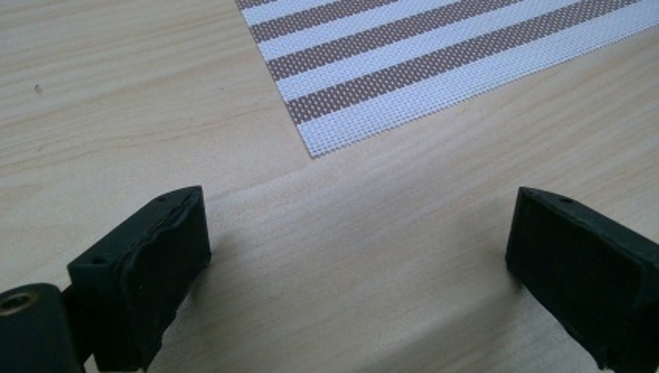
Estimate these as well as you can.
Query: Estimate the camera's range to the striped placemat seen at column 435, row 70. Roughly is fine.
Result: 13 centimetres.
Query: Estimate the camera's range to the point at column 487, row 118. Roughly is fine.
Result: 12 centimetres.
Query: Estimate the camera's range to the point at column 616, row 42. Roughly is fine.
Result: 14 centimetres.
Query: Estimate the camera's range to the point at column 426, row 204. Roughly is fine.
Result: 11 centimetres.
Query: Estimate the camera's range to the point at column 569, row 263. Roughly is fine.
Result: 7 centimetres.
